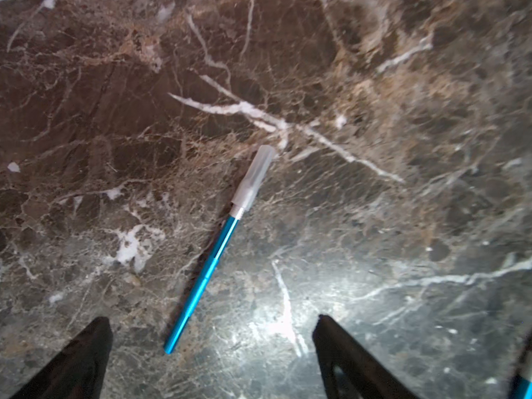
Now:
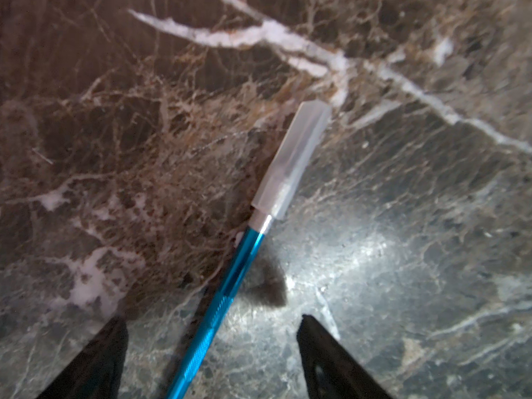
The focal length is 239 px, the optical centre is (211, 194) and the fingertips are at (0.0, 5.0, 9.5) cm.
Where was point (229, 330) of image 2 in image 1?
[215, 287]
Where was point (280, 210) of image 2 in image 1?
[247, 205]
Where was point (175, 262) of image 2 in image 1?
[183, 237]
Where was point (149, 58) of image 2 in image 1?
[177, 117]
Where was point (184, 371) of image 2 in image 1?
[185, 314]
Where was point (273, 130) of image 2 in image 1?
[245, 160]
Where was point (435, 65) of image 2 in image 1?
[337, 129]
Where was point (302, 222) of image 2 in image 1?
[263, 216]
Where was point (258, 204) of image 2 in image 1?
[235, 201]
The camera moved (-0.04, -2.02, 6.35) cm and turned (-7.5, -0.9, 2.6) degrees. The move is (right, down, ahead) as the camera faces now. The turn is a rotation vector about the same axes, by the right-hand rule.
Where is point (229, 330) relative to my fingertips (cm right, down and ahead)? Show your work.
Match in image 1: (215, 287)
Lens distortion: small
Corrected for the turn = (215, 287) rotated by (7.5, 0.9, -2.6) degrees = (222, 252)
Parallax in y = 252 − 330 = -78 px
Pixels from centre = 252 − 194 = 58 px
Depth = (focal length × move down − pixels from centre × move ahead) / parallax = (239 × (-2.02) − 58 × 6.35) / (-78) = (-482.78 − 368.3) / (-78) = -851.08 / (-78) = 10.9 cm
Right of the camera ≈ 0.8 cm
Down from the camera ≈ 5.9 cm
Offset = (right, down, depth) − fingertips = (0.8, 5.9, 10.9) − (0.0, 5.0, 9.5) = (0.8, 0.9, 1.4) cm
Would the fingertips close on that exact spot? maybe
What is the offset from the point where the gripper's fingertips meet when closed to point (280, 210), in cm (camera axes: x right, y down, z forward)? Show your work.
Match in image 1: (247, 205)
Lens distortion: small
Corrected for the turn = (247, 205) rotated by (7.5, 0.9, -2.6) degrees = (251, 172)
Parallax in y = 172 − 210 = -38 px
Pixels from centre = 172 − 194 = -22 px
Depth = (focal length × move down − pixels from centre × move ahead) / parallax = (239 × (-2.02) − (-22) × 6.35) / (-38) = (-482.78 − (-139.7)) / (-38) = -343.08 / (-38) = 9.0 cm
Right of the camera = (x − centre x) × depth / focal length = (280 − 211) × 9.0 / 239 = 2.6 cm
Down from the camera = (y − centre y) × depth / focal length = (210 − 194) × 9.0 / 239 = 0.6 cm
Offset = (right, down, depth) − fingertips = (2.6, 0.6, 9.0) − (0.0, 5.0, 9.5) = (2.6, -4.4, -0.5) cm
Would the fingertips close on that exact spot? no
